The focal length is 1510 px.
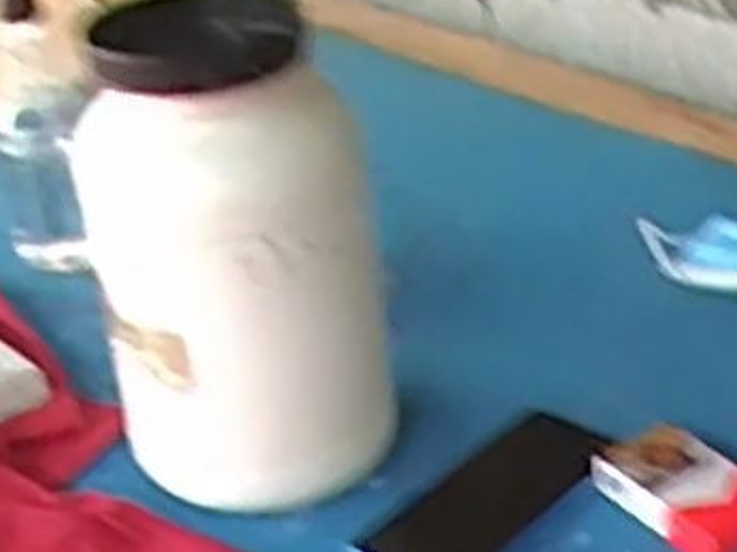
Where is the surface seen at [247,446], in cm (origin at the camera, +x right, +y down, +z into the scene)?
(-6.6, 9.4, 83.6)

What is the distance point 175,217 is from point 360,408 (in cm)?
19.3

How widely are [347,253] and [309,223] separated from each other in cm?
4.7

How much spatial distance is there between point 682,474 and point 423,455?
0.16m

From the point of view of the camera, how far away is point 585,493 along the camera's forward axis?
32.99 inches

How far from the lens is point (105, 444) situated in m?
0.93

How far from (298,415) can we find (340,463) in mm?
52

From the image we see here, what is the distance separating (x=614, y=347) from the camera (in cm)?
99.8

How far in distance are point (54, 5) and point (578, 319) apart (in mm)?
423

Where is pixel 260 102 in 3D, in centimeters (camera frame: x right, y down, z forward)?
(-5.2, -8.3, 74.0)

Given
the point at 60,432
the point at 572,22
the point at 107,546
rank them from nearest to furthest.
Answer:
the point at 107,546, the point at 60,432, the point at 572,22

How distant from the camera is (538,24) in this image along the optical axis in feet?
5.36

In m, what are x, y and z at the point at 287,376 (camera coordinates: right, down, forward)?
(-0.043, 0.055, 0.819)

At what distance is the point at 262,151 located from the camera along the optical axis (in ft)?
2.43

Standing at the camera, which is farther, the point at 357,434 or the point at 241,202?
the point at 357,434

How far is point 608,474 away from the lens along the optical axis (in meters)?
0.83

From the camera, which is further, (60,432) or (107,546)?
(60,432)

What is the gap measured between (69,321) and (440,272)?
27.2cm

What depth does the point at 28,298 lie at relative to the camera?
3.702ft

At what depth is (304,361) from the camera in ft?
2.71

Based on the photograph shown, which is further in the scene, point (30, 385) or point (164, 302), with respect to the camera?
point (30, 385)

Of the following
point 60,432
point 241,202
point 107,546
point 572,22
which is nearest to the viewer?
point 241,202

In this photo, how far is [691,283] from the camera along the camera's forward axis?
104.6 centimetres
